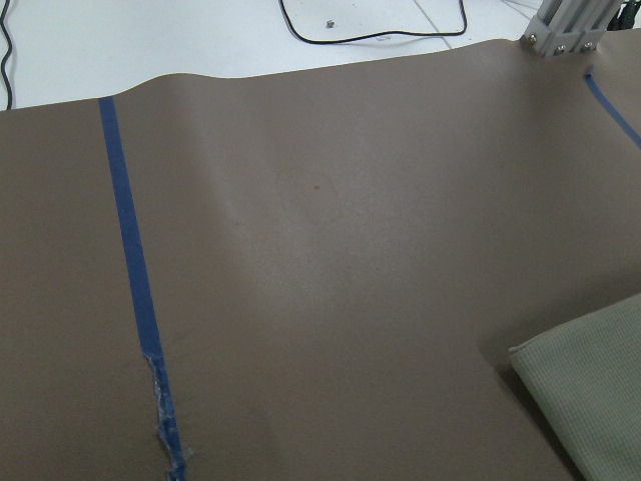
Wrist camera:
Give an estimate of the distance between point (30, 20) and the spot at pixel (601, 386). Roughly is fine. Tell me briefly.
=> About 65 centimetres.
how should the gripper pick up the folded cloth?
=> pinch it gently by the corner or edge and lift it slowly so it doesn't bunch up.
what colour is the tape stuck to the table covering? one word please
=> blue
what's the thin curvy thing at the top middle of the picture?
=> a black cable
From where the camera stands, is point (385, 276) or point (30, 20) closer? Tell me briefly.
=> That would be point (385, 276).
